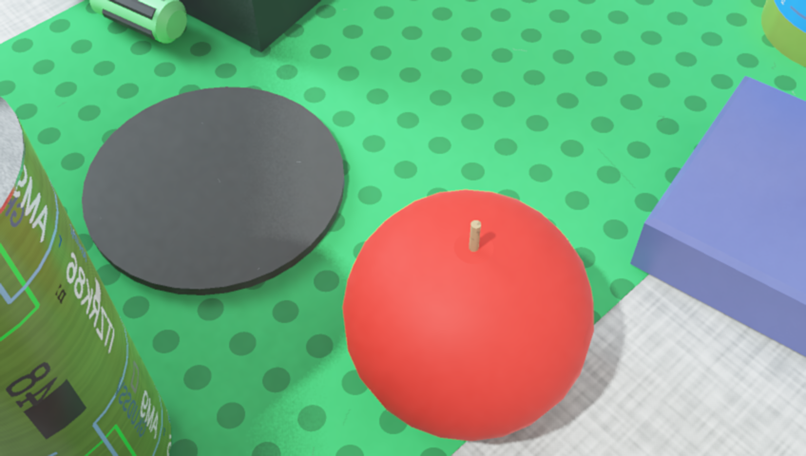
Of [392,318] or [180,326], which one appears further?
[180,326]

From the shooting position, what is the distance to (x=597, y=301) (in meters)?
0.296

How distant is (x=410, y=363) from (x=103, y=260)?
13.4 cm

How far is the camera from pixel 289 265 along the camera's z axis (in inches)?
11.93

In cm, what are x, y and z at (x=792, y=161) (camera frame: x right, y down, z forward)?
(12.8, -2.2, 29.5)

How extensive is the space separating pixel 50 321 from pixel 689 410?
0.187m

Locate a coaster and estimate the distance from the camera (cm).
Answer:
(213, 190), 32.0 cm

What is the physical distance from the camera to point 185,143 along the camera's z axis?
33.3 centimetres

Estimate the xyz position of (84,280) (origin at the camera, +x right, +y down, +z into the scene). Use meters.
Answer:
(-0.069, 0.011, 0.193)

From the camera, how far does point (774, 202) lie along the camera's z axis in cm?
28.5

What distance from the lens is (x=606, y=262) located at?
0.305m

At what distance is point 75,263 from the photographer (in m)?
0.188

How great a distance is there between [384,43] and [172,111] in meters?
0.091

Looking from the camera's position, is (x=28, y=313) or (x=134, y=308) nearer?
(x=28, y=313)

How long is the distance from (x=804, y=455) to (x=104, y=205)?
242 mm

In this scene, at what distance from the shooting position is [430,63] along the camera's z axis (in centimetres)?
36.3

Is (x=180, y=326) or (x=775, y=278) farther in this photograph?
(x=180, y=326)

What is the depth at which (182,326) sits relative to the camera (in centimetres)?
29.1
